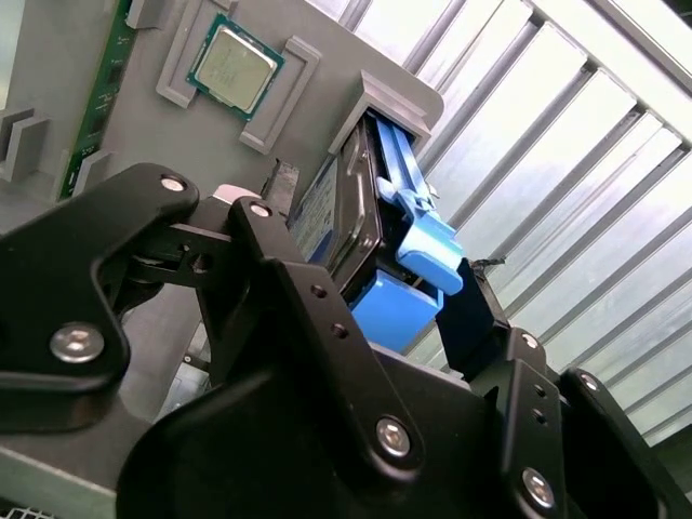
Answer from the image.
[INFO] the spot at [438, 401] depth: 8.2 cm
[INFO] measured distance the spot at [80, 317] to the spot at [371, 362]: 4.5 cm
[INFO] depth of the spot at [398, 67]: 22.0 cm
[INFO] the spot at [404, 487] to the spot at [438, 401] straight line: 2.6 cm
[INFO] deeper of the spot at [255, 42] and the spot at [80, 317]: the spot at [255, 42]
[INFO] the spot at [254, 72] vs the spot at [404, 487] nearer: the spot at [404, 487]
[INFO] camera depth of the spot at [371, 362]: 7.3 cm
